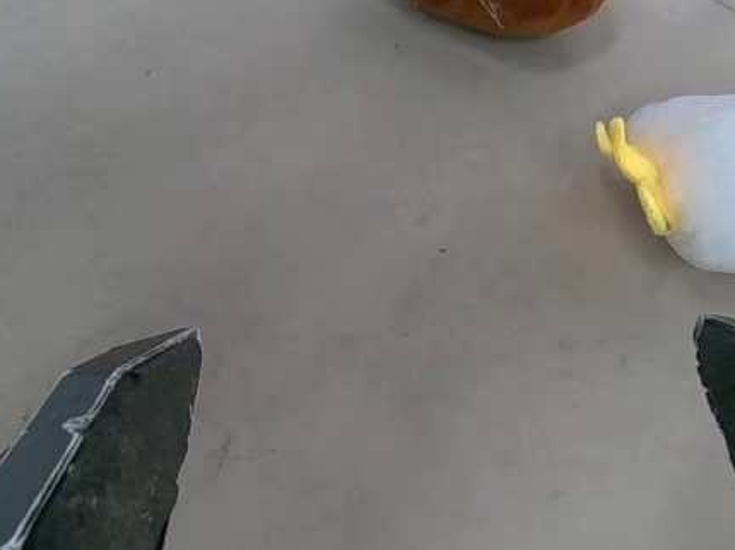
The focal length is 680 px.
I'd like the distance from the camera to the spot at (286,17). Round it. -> 0.26 m
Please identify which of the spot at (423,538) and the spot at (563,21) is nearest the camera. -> the spot at (423,538)
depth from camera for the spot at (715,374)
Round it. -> 0.10 m
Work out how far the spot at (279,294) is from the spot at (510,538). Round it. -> 0.09 m
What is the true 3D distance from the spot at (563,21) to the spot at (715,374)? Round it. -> 0.19 m
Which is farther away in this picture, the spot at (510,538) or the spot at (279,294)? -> the spot at (279,294)
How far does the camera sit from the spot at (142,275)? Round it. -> 0.19 m
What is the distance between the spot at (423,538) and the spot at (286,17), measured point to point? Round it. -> 0.20 m
